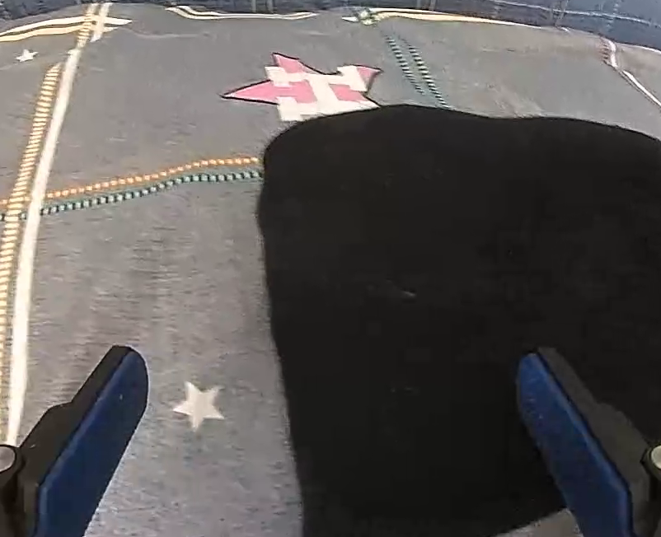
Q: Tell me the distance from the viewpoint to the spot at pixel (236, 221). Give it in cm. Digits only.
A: 21
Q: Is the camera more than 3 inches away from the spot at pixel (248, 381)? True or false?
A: True.
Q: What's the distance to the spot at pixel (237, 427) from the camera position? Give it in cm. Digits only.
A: 16
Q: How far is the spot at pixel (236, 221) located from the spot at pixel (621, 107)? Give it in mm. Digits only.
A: 305
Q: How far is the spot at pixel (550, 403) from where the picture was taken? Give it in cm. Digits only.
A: 10
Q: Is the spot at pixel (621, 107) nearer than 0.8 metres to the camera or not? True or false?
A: True.
